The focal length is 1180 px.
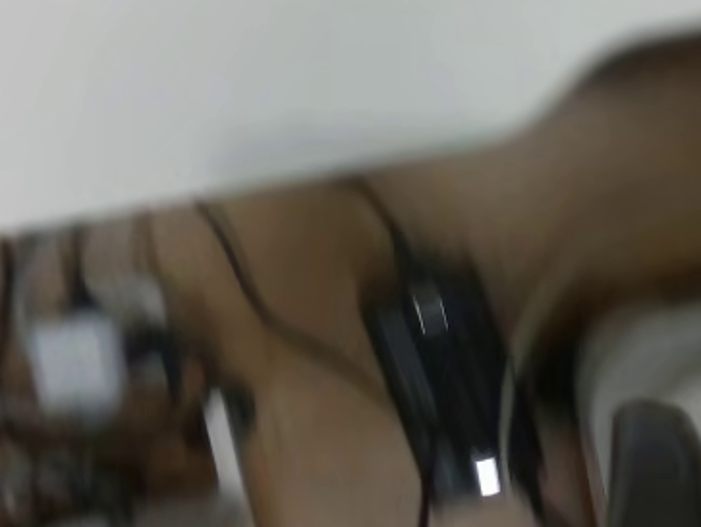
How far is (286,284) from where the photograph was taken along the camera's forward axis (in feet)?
4.098

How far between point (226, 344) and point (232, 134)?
0.869 metres

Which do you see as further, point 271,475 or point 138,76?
point 271,475

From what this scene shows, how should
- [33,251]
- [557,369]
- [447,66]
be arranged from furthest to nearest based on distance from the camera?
[33,251] > [557,369] > [447,66]

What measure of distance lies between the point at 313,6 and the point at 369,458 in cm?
92.6

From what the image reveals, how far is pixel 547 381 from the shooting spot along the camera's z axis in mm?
1176

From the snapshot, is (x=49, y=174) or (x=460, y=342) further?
(x=460, y=342)

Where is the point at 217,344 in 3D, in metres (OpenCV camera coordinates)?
(-0.138, 0.084, 1.263)

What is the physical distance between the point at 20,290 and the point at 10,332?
0.047 m

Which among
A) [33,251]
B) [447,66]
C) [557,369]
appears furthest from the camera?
[33,251]

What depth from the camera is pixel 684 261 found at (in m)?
1.147

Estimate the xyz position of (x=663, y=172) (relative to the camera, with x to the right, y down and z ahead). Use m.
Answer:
(0.306, -0.089, 1.135)

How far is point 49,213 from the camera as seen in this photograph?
41.6cm

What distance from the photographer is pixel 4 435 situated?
1.294 meters

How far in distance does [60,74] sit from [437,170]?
2.518 ft

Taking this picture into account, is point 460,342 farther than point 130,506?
No

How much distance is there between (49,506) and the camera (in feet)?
4.268

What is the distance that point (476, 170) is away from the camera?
1.149 meters

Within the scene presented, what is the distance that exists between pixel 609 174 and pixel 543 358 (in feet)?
0.640

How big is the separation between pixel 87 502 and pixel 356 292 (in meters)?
0.359

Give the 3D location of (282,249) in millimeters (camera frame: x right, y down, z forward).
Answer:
(-70, -14, 1243)

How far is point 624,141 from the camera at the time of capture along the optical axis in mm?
1133

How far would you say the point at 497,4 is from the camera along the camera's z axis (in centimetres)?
39.5
